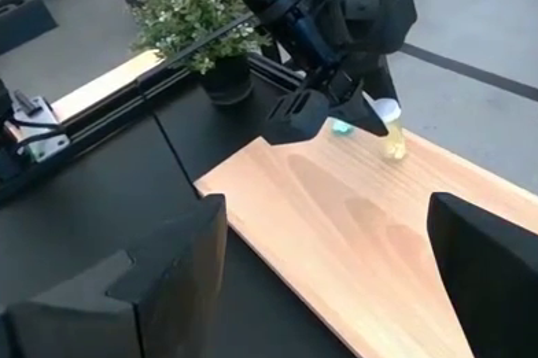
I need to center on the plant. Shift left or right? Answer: left
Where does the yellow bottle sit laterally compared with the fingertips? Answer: right 8.2 cm
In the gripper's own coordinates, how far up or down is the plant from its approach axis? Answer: up 0.6 cm
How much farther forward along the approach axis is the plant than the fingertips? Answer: 41.8 cm
